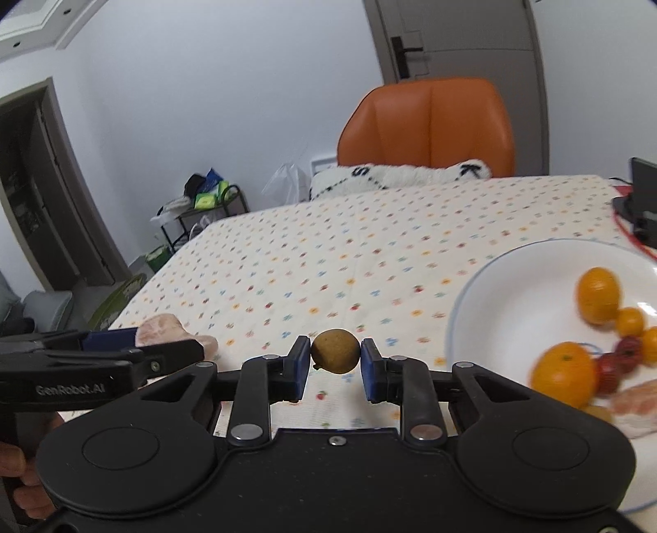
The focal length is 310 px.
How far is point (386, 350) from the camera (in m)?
0.210
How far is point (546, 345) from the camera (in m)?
0.166
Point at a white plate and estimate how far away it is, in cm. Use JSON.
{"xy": [516, 308], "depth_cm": 18.8}
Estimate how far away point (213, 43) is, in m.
1.306
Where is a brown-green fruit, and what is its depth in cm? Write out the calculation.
Position in the image: (336, 348)
Endpoints: (335, 329), (335, 373)
Size in pixels = 373 − 329 = 44 px
True size ≈ 2.0 cm
Depth = focal length × true size / size in pixels = 310 × 2.0 / 44 = 14.1 cm
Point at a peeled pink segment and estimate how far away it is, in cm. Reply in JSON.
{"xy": [160, 328], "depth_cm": 19.3}
